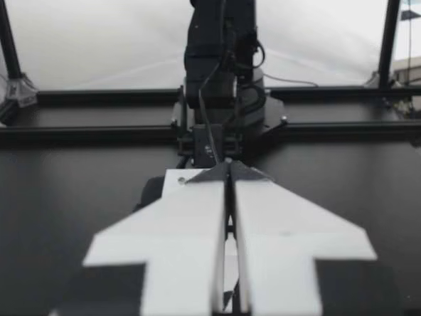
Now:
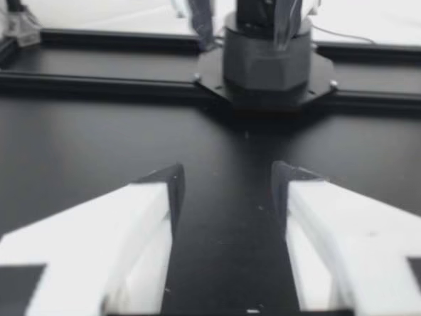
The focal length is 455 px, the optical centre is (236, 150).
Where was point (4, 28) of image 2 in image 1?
[6, 93]
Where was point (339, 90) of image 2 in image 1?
[289, 123]
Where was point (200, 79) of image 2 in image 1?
[175, 122]
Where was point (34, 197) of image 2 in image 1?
[49, 220]
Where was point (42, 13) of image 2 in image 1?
[39, 78]
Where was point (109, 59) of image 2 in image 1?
[98, 112]
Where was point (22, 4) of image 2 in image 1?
[21, 72]
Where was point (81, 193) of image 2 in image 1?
[86, 214]
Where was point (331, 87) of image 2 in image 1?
[281, 121]
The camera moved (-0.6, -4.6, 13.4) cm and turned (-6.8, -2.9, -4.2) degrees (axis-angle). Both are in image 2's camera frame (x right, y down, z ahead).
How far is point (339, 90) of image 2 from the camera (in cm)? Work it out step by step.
Match in image 1: (289, 123)
Lens distortion: small
With the camera's turn undone = (289, 123) rotated by (6.8, 2.9, 4.2) degrees = (317, 73)
Shift in x = 317 - 339 = -22 px
Pixels from centre = 317 - 236 = 81 px
Depth = (focal length · move right - pixels from centre · move ahead) / shift = (455 · (-0.6) - 81 · 13.4) / (-22) = (-273 - 1085.4) / (-22) = -1358.4 / (-22) = 61.7 cm
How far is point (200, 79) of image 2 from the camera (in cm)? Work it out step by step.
Match in image 1: (175, 122)
Lens distortion: small
With the camera's turn undone = (175, 122) rotated by (6.8, 2.9, 4.2) degrees = (202, 64)
Shift in y = 64 - 79 = -15 px
Pixels from centre = 64 - 150 = -86 px
Depth = (focal length · move down - pixels from centre · move ahead) / shift = (455 · (-4.6) - (-86) · 13.4) / (-15) = (-2093 - (-1152.4)) / (-15) = -940.6 / (-15) = 62.7 cm
